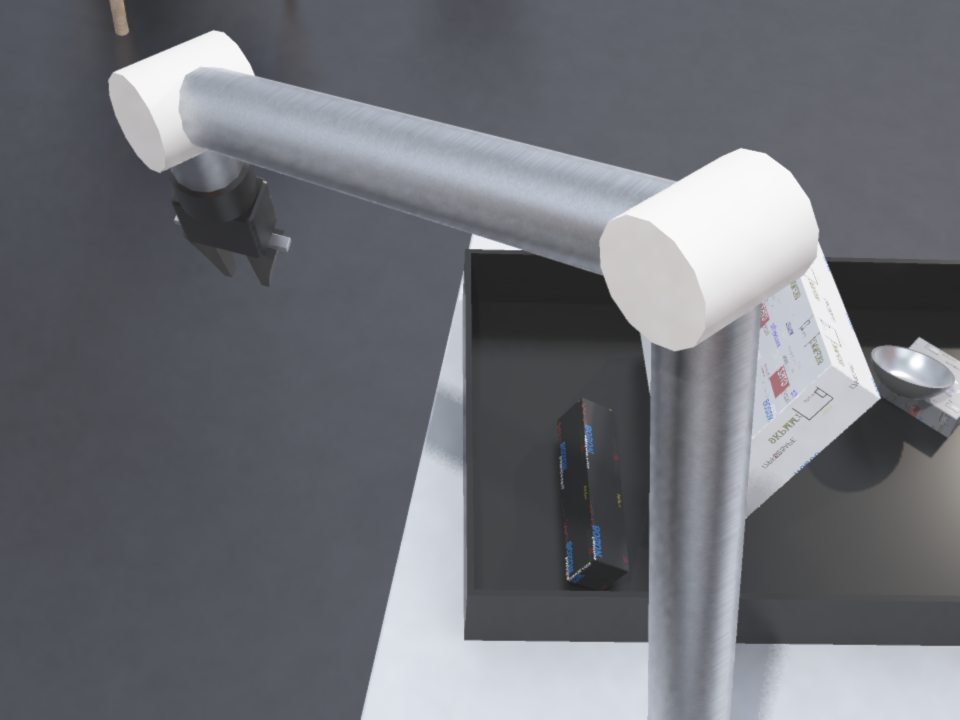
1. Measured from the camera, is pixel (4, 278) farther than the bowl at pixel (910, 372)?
yes
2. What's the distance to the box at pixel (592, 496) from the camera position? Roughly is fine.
1.2 m
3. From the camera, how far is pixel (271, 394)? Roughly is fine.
2.3 m
